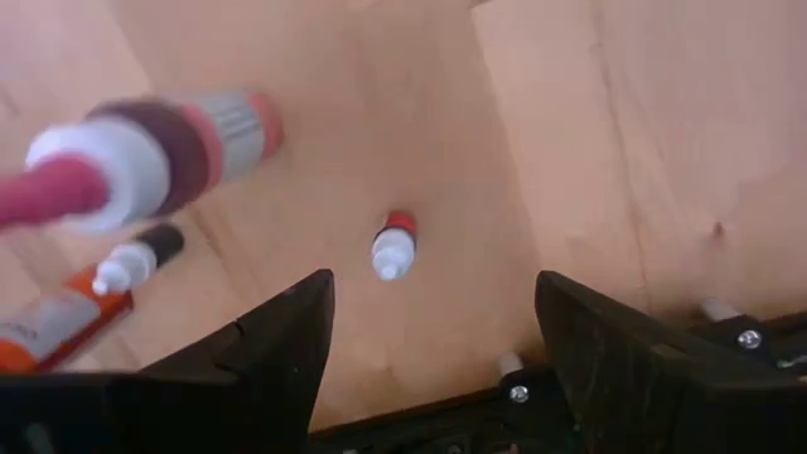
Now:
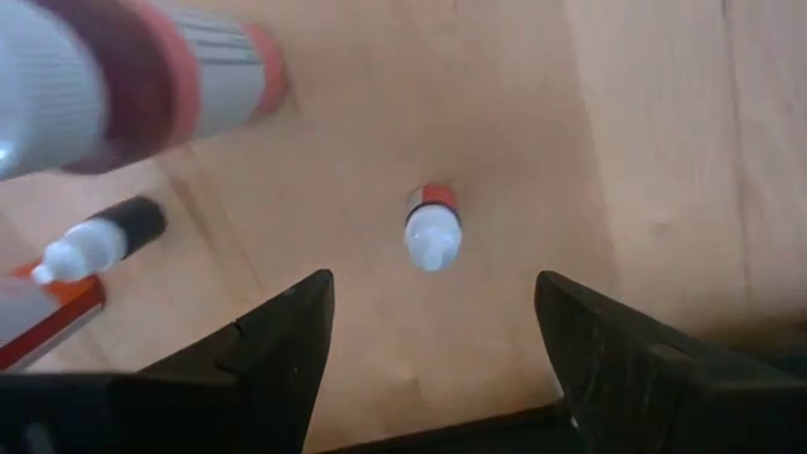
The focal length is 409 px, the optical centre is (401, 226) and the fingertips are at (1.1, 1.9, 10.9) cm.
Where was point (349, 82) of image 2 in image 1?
[330, 134]
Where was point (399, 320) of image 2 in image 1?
[372, 320]
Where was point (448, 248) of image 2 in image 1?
[402, 262]
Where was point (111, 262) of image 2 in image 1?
[147, 277]
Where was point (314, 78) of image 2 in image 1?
[303, 131]
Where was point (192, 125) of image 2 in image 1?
[218, 180]
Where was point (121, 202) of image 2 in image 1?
[150, 227]
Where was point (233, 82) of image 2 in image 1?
[245, 146]
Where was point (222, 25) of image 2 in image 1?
[236, 104]
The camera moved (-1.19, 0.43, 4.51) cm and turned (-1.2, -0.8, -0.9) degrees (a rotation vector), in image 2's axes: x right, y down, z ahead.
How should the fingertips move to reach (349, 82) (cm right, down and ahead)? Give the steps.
Same point in image 1: (330, 134)
Lens distortion: small
Corrected for the turn = (330, 134) rotated by (1.2, 0.8, 0.9) degrees = (337, 124)
Parallax in y = 124 - 82 = 42 px
Pixels from centre = 124 - 226 = -102 px
Depth = (focal length * move down - pixels from centre * move ahead) / parallax = (409 * 0.43 - (-102) * 4.51) / 42 = (175.87 - (-460.02)) / 42 = 635.89 / 42 = 15.1 cm
Right of the camera = (x - centre x) * depth / focal length = (349 - 401) * 15.1 / 409 = -1.9 cm
Down from the camera = (y - centre y) * depth / focal length = (82 - 226) * 15.1 / 409 = -5.3 cm
Offset = (right, down, depth) - fingertips = (-1.9, -5.3, 15.1) - (1.1, 1.9, 10.9) = (-3.0, -7.2, 4.2) cm
If I closed now, would that point be between the fingertips? no
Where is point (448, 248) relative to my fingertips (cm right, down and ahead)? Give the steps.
Same point in image 1: (402, 262)
Lens distortion: small
Corrected for the turn = (402, 262) rotated by (1.2, 0.8, 0.9) degrees = (407, 253)
Parallax in x = 407 - 448 = -41 px
Pixels from centre = 407 - 401 = 6 px
Depth = (focal length * move right - pixels from centre * move ahead) / parallax = (409 * (-1.19) - 6 * 4.51) / (-41) = (-486.71 - 27.06) / (-41) = -513.77 / (-41) = 12.5 cm
Right of the camera = (x - centre x) * depth / focal length = (448 - 401) * 12.5 / 409 = 1.4 cm
Down from the camera = (y - centre y) * depth / focal length = (248 - 226) * 12.5 / 409 = 0.7 cm
Offset = (right, down, depth) - fingertips = (1.4, 0.7, 12.5) - (1.1, 1.9, 10.9) = (0.3, -1.2, 1.6) cm
If I closed now, would that point be between the fingertips? no
